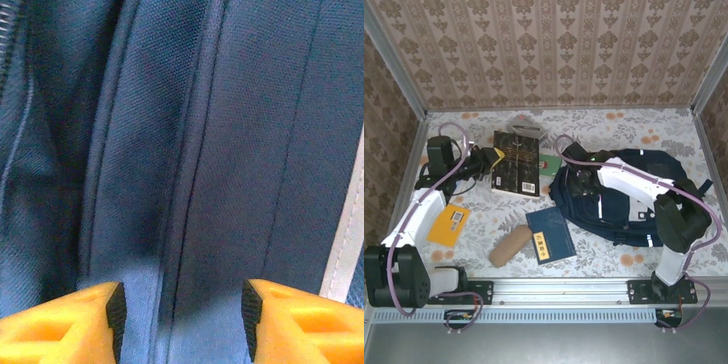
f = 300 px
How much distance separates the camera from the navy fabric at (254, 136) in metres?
0.102 metres
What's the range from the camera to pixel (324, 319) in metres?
0.070 metres
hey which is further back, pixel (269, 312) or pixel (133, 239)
Pixel (133, 239)
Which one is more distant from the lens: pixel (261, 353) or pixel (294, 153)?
Pixel (294, 153)
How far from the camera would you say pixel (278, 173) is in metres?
0.104 metres
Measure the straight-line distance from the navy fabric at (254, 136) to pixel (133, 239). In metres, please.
0.056 metres
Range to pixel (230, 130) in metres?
0.099 metres
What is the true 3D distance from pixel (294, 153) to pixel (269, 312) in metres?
0.056 metres
